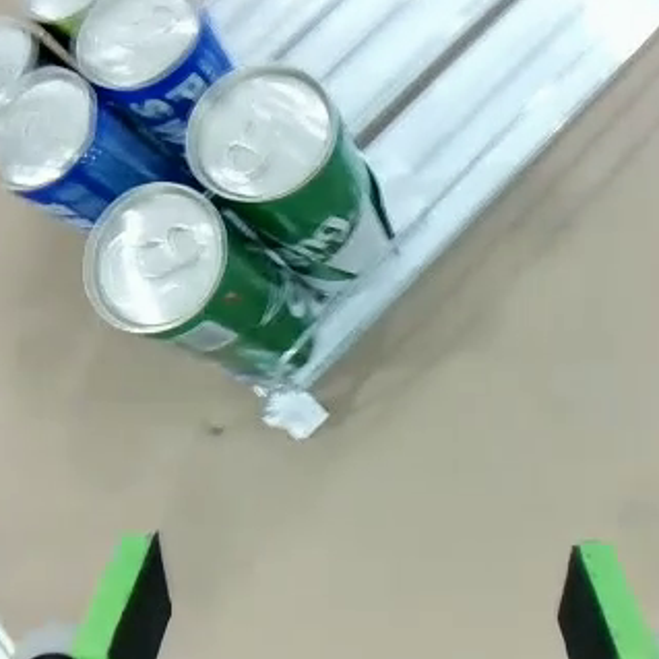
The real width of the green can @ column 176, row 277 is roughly 44 millimeters.
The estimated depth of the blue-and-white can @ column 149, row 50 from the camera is 255 millimeters.
